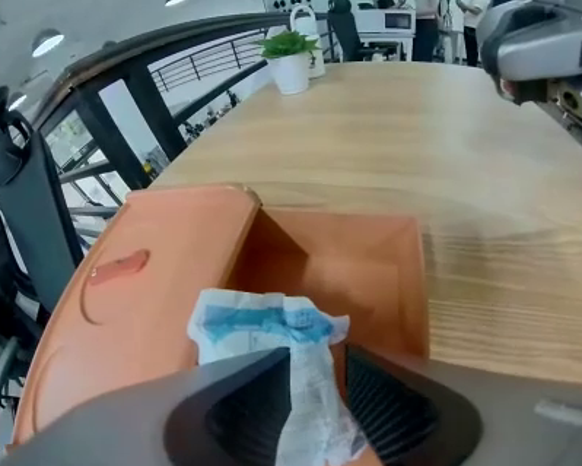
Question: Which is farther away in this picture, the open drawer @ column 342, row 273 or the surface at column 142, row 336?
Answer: The open drawer @ column 342, row 273

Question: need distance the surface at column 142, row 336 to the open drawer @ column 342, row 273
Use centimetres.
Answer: 14.3 cm

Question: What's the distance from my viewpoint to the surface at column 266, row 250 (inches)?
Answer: 7.8 in

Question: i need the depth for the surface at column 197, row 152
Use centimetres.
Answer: 41.4 cm

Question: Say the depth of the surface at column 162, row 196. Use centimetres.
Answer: 17.5 cm

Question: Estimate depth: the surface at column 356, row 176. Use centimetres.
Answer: 25.8 cm

